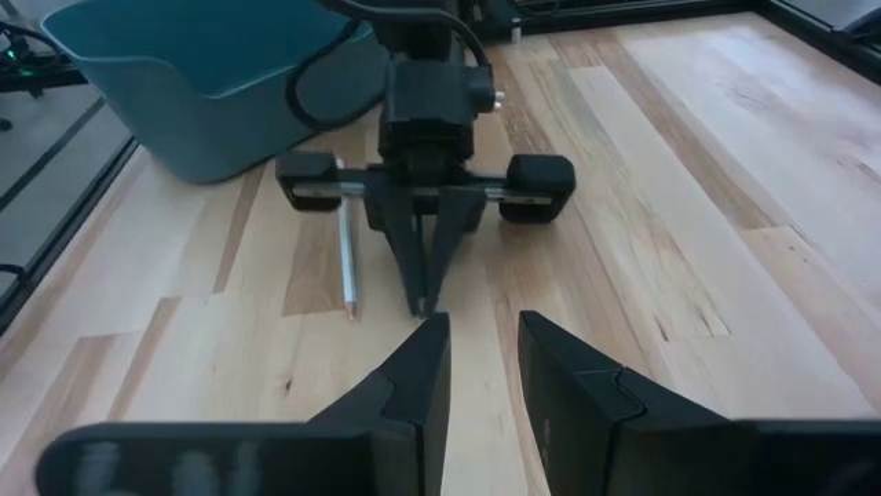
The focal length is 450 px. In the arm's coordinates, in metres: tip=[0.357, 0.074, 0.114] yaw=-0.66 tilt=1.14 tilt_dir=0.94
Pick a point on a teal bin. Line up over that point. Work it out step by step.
Teal bin: at (185, 105)
Where the gripper would land: (479, 495)
Offset right in the picture: about -0.204 m
Offset up in the picture: about 0.240 m
Picture right, in the arm's axes = (cos(yaw), sin(yaw)) = (cos(-0.66), sin(-0.66)) = (0.790, -0.613)
Picture up, in the arm's axes = (-sin(yaw), cos(yaw)) = (0.613, 0.790)
Move = offset right * picture right + offset up * picture up = -0.204 * (0.790, -0.613) + 0.240 * (0.613, 0.790) = (-0.014, 0.315) m
Goal = tip + move = (0.357, 0.074) + (-0.014, 0.315) = (0.343, 0.389) m
Distance to move = sqrt((-0.014)^2 + 0.315^2) = 0.315 m
Lined up to begin with (within 0.02 m)? 0.315 >= 0.02, so no
